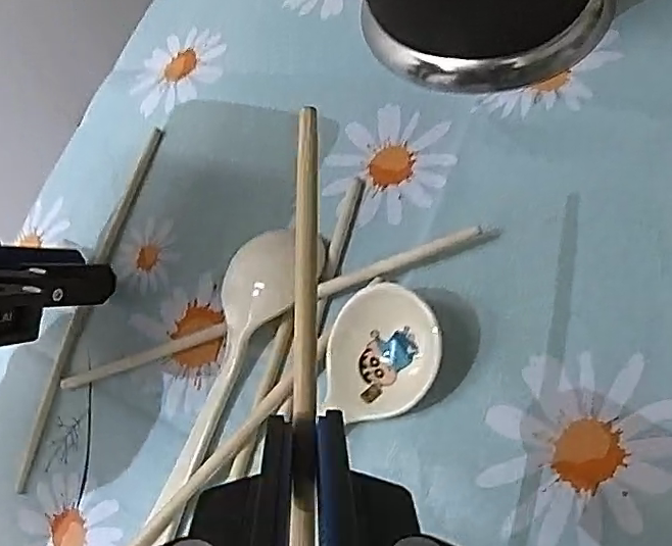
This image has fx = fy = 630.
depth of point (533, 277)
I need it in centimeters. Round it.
About 21 cm

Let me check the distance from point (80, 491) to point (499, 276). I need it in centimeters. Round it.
About 19 cm

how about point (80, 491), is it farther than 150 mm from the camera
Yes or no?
Yes

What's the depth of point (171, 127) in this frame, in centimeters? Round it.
About 31 cm

